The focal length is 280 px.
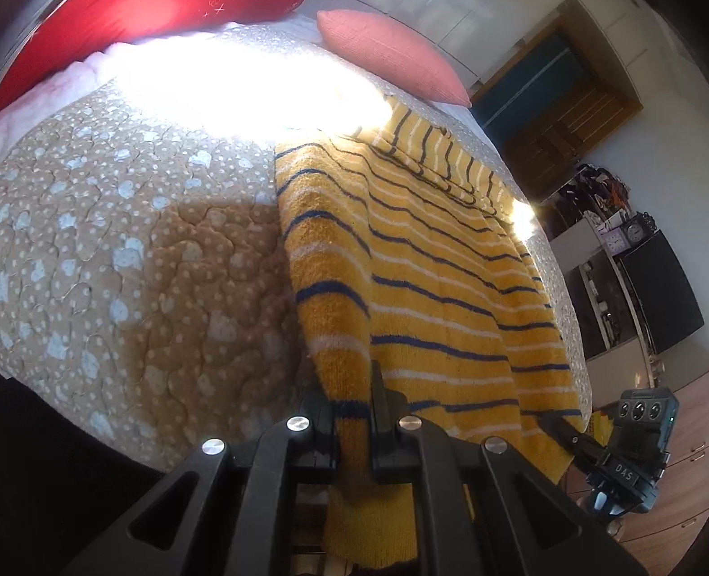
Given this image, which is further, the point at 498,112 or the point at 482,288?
the point at 498,112

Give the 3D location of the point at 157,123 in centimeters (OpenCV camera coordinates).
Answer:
(-15.3, -13.0, 14.6)

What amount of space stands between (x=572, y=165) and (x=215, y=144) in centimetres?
286.1

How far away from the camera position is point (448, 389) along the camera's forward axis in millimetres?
159

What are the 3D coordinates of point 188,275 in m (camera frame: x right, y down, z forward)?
(-0.080, -0.007, 0.116)

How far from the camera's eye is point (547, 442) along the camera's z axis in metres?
0.158

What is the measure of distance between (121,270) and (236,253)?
0.063 m

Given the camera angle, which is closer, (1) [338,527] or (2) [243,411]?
(1) [338,527]

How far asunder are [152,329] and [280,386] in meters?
0.065

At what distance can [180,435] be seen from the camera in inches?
3.49

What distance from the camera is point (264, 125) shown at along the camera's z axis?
209mm

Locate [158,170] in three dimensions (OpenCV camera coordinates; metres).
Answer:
(-0.123, -0.075, 0.130)

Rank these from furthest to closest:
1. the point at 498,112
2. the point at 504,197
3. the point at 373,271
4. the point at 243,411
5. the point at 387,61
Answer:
1. the point at 498,112
2. the point at 387,61
3. the point at 504,197
4. the point at 373,271
5. the point at 243,411

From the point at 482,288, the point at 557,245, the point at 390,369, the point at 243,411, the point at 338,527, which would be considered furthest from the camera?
the point at 557,245

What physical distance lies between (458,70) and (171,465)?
244.5 centimetres

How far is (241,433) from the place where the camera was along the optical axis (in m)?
0.103

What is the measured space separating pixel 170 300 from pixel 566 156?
3.037 metres

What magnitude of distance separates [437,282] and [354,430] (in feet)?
0.467

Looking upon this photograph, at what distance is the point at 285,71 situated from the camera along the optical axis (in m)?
0.301

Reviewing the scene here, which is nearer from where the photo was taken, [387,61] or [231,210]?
[231,210]

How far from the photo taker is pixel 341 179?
186mm

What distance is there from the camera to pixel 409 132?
317 millimetres

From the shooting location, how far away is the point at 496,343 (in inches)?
8.19
